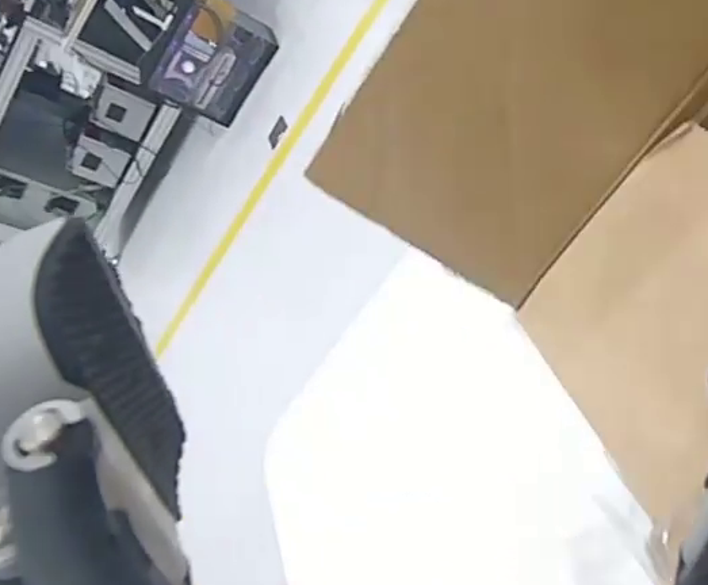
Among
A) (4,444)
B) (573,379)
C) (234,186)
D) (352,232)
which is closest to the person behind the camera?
(4,444)

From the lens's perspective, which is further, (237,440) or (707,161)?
(237,440)

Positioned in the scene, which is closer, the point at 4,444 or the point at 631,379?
the point at 4,444

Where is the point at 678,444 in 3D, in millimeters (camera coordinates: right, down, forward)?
(118, 56, 227)

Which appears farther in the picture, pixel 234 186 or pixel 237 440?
pixel 234 186

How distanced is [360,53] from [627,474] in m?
2.10

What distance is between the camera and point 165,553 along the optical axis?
0.293 ft

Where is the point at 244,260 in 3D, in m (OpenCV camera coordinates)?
(-0.397, -0.119, 2.428)

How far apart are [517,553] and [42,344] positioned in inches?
17.21

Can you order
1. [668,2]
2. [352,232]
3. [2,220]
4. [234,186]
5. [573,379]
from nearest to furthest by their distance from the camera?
[668,2]
[573,379]
[352,232]
[234,186]
[2,220]

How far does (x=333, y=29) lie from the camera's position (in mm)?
2367

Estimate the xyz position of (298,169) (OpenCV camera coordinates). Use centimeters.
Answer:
(-19.2, -42.8, 227.2)

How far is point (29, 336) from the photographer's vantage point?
95 mm

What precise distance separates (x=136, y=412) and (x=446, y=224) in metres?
0.19

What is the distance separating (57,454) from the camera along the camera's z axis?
85mm

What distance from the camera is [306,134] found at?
7.516ft

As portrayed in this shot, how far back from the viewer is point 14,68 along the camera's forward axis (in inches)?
117.90

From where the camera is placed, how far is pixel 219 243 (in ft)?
8.70

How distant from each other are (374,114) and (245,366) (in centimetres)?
200.8

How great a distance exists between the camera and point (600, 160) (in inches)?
10.28

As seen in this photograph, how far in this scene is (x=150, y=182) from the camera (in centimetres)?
361.3

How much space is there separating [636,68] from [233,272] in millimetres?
2298

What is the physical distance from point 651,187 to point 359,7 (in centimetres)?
221.0
